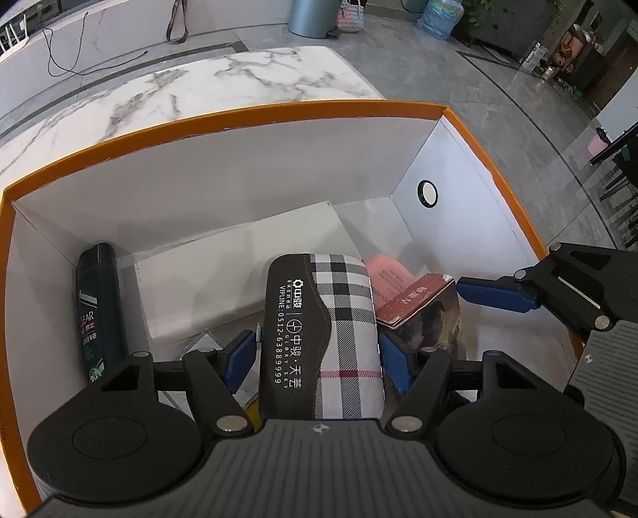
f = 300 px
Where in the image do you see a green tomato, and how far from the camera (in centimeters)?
green tomato not visible

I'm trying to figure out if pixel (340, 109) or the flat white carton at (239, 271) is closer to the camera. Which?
pixel (340, 109)

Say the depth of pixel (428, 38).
155.1 cm

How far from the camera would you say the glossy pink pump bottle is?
not in view

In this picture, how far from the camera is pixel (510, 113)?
130.2 cm

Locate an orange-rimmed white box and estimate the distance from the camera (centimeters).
(223, 119), 13.0 cm

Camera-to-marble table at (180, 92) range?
28.5 cm

